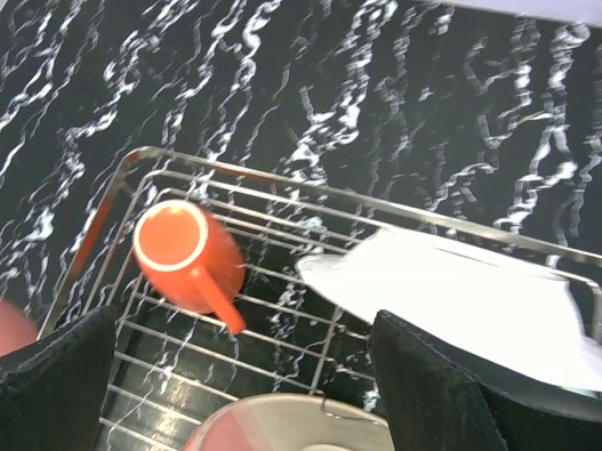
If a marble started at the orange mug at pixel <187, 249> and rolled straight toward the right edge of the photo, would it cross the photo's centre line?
yes
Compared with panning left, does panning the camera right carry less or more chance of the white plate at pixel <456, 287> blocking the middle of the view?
more
